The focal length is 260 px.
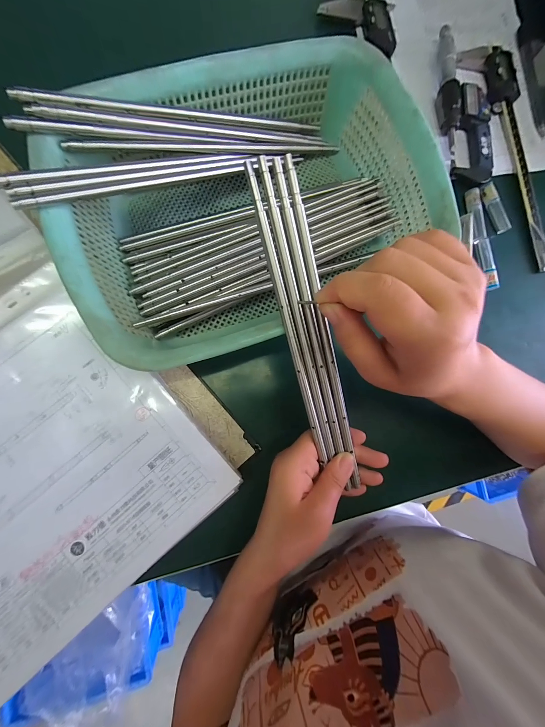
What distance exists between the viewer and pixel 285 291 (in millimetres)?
181

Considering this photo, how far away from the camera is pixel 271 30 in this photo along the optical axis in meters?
0.329

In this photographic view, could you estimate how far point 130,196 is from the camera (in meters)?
0.259

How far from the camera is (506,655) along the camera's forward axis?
0.137 m

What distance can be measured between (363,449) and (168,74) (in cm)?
33.7

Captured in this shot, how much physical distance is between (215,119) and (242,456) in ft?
0.997

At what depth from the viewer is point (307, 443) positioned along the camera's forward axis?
0.211 meters

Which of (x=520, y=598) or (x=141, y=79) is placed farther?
(x=141, y=79)

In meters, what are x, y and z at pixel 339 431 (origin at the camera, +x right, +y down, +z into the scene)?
(0.055, 0.055, 0.215)

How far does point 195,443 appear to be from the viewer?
0.705 ft

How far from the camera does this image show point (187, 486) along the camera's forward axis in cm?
21.4

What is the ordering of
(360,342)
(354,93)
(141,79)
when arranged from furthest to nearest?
1. (354,93)
2. (141,79)
3. (360,342)

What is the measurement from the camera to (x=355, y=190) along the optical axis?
0.254 m

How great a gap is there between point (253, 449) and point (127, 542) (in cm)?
12.0

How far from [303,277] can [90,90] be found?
0.682 ft

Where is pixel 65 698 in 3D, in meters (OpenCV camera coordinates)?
(-0.413, 0.666, 0.524)

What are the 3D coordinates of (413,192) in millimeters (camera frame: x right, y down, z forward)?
(127, -155, 238)

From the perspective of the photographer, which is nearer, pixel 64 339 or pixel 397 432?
pixel 64 339

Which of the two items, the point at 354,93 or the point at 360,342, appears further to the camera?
the point at 354,93

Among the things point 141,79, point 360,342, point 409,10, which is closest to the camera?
point 360,342

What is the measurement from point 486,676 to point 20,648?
29.8cm

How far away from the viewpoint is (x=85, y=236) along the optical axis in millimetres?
203

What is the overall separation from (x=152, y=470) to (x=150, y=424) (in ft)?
0.120
